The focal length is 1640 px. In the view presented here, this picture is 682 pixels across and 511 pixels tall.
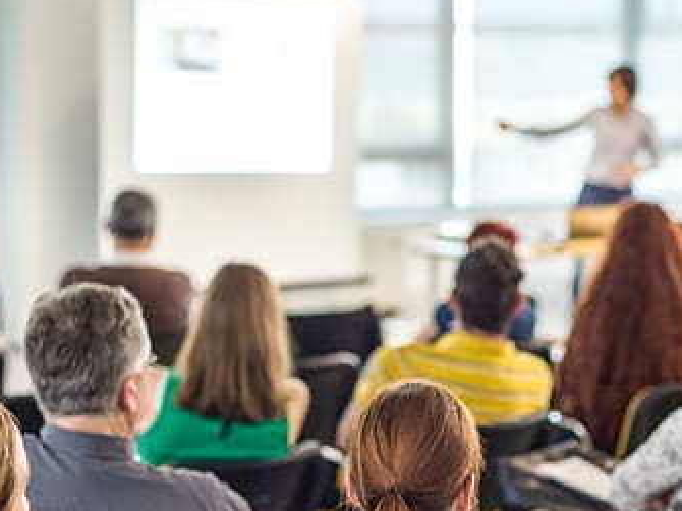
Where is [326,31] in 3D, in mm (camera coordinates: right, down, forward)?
(-79, -1249, 9202)

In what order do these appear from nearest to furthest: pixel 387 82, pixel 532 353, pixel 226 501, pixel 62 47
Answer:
pixel 226 501, pixel 532 353, pixel 62 47, pixel 387 82

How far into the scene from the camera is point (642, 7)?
11.9m

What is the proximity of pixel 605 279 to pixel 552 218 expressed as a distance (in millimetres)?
6795

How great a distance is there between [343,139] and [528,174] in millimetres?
2561

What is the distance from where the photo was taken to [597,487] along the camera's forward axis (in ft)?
12.2

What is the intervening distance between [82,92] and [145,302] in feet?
11.6

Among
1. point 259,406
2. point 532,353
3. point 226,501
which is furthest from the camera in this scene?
point 532,353

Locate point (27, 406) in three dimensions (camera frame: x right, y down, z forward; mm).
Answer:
(-756, 363, 3960)

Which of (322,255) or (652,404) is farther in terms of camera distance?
(322,255)

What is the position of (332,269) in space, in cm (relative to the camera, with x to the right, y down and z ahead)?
(-5, 8, 952)

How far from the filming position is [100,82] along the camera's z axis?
28.2 feet

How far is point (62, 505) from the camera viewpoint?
259 cm

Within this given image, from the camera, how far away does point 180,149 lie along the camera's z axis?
8.87 m

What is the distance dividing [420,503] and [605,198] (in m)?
7.84

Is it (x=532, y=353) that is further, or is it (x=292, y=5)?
(x=292, y=5)

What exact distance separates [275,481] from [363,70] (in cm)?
727

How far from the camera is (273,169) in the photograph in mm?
9177

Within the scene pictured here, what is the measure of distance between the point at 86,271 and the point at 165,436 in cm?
182

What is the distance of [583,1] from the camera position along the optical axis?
11.7 meters

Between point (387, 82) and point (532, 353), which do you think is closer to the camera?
point (532, 353)

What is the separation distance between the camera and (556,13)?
11587 mm

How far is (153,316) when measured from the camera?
218 inches
